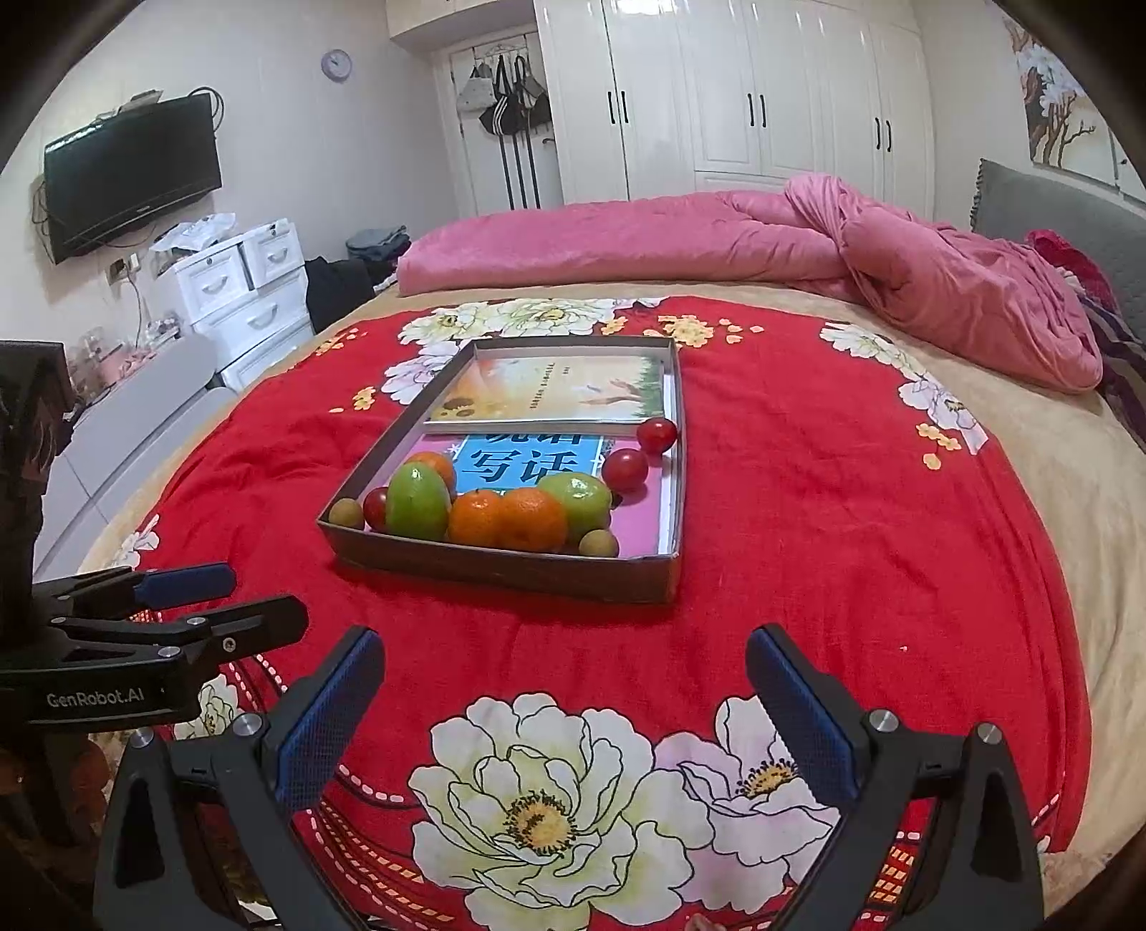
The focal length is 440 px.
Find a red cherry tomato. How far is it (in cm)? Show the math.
Pixel: (627, 467)
Opposite edges: (602, 467), (647, 473)
Span in pixels = √((647 − 602)² + (473 − 467)²) = 45 px
Actual span ≈ 3.0 cm
Depth = focal length × actual span / span in pixels = 440 × 3.0 / 45 = 29.3 cm
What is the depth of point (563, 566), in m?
0.22
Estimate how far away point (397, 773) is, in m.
0.17
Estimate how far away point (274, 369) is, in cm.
62.5
